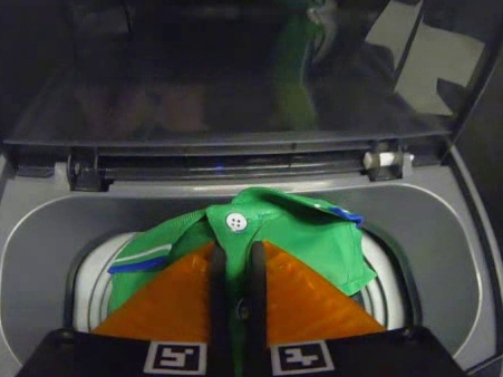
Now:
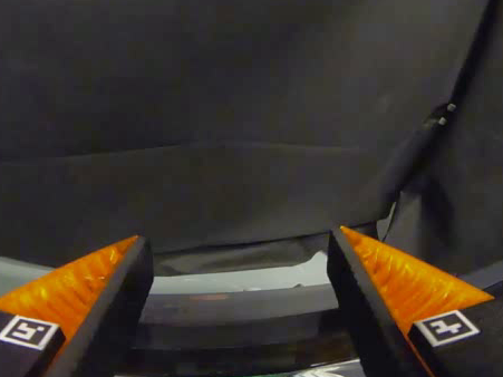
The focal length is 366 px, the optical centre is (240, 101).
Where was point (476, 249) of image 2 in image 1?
[476, 153]
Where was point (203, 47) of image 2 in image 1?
out of view
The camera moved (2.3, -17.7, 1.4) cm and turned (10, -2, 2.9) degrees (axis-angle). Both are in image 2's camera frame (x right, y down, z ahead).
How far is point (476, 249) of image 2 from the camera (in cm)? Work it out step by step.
In image 1: (476, 153)
Lens distortion: too large to triangulate
Estimated depth: about 65.5 cm
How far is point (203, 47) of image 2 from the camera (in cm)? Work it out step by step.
In image 1: out of view, so can't triangulate
Estimated depth: about 54.5 cm
